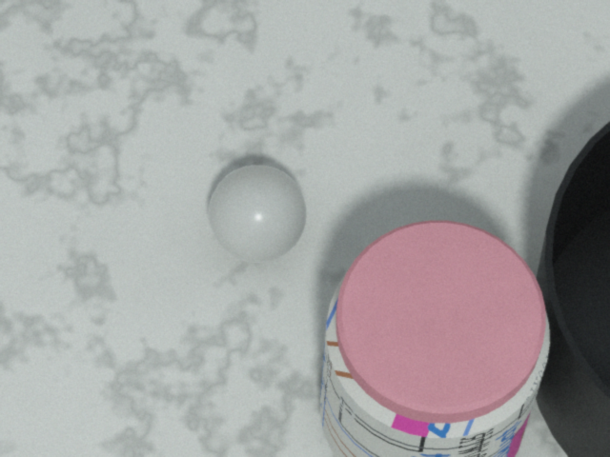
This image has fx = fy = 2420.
Question: Check: the ball seen at column 257, row 213 nearer than 50 cm to camera? Yes or no?
Answer: No

Question: Need depth of the jar seen at column 433, row 347 from the camera. Answer in cm.
Answer: 93.6

Question: Depth reading at the spot at column 294, row 267? Answer in cm.
Answer: 107.0

